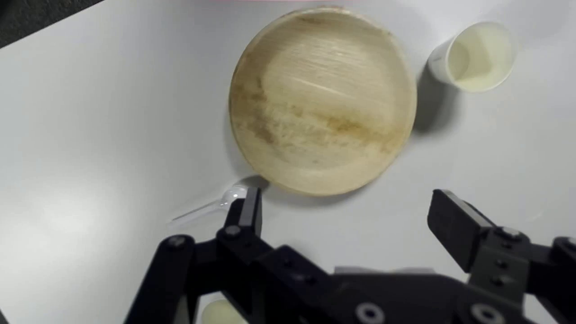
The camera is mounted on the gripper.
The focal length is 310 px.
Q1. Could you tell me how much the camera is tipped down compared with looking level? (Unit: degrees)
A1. approximately 75 deg

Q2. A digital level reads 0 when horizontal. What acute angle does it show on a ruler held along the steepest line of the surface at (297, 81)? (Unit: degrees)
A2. approximately 7 deg

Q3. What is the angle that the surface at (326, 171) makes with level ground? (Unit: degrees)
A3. approximately 22 deg

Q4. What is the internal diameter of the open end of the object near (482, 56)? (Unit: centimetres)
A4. approximately 7 centimeters

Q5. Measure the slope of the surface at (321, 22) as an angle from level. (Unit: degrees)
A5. approximately 38 deg

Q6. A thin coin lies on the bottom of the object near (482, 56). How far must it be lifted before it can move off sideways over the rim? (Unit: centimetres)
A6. approximately 8 centimeters

